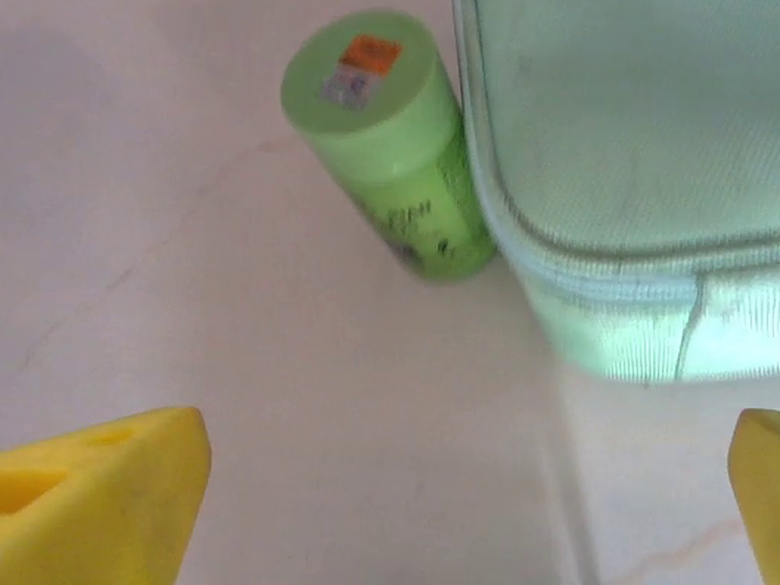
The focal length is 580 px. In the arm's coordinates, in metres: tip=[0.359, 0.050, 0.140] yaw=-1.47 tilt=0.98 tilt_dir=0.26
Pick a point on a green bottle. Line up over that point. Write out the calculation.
Green bottle: pixel (388, 158)
Where the gripper would land: (549, 493)
Error right in the picture ~ -0.033 m
Error up in the picture ~ 0.085 m
Picture right, in the arm's axes = (cos(yaw), sin(yaw)) = (cos(-1.47), sin(-1.47)) = (0.101, -0.995)
Picture up, in the arm's axes = (-sin(yaw), cos(yaw)) = (0.995, 0.101)
Move = error right * picture right + error up * picture up = -0.033 * (0.101, -0.995) + 0.085 * (0.995, 0.101) = (0.081, 0.041) m
Goal = tip + move = (0.359, 0.050) + (0.081, 0.041) = (0.440, 0.091) m
Length of the move = sqrt(0.081**2 + 0.041**2) = 0.091 m
Lined up before moving (within 0.02 m)? 0.091 >= 0.02, so no
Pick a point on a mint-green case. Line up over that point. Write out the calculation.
Mint-green case: pixel (701, 99)
Where the gripper would land: (549, 493)
Error right in the picture ~ 0.055 m
Error up in the picture ~ 0.090 m
Picture right, in the arm's axes = (cos(yaw), sin(yaw)) = (cos(-1.47), sin(-1.47)) = (0.101, -0.995)
Picture up, in the arm's axes = (-sin(yaw), cos(yaw)) = (0.995, 0.101)
Move = error right * picture right + error up * picture up = 0.055 * (0.101, -0.995) + 0.090 * (0.995, 0.101) = (0.095, -0.046) m
Goal = tip + move = (0.359, 0.050) + (0.095, -0.046) = (0.454, 0.004) m
Length of the move = sqrt(0.095**2 + (-0.046)**2) = 0.106 m
Lined up before moving (within 0.02 m)? 0.106 >= 0.02, so no
